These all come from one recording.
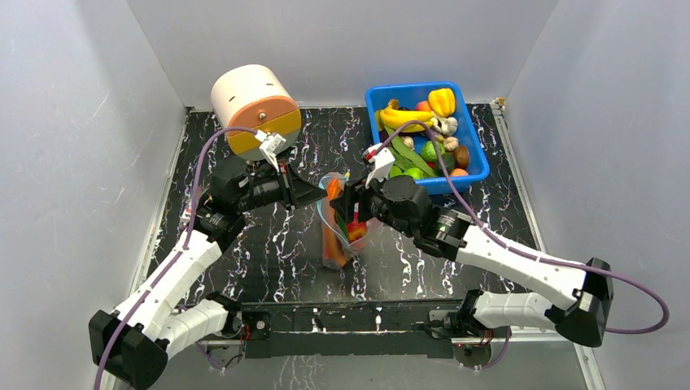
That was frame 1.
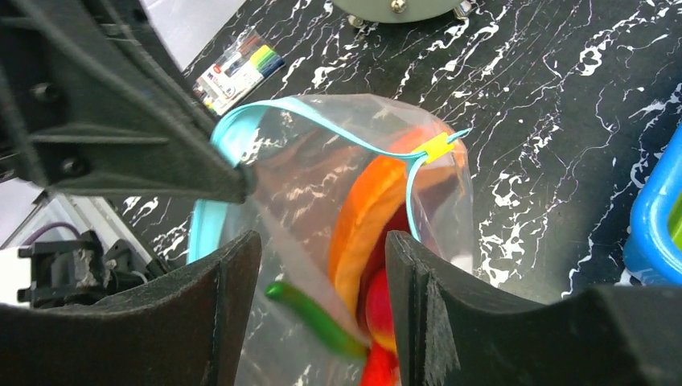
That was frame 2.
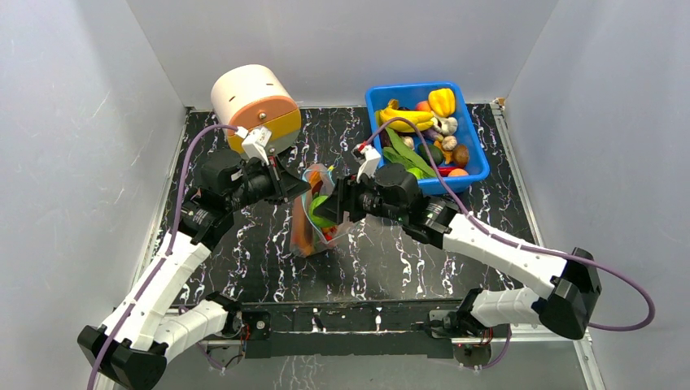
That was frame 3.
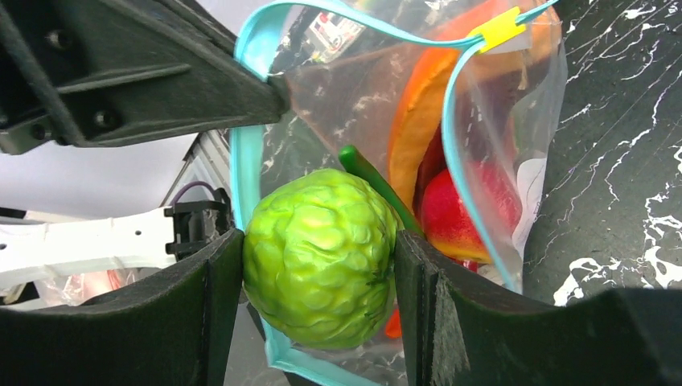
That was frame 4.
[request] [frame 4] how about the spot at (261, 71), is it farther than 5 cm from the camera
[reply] Yes.
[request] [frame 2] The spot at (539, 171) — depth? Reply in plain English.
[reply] Depth: 38.2 cm.
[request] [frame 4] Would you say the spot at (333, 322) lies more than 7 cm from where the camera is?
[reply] Yes.
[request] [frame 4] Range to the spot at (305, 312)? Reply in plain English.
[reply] 12.0 cm or so.
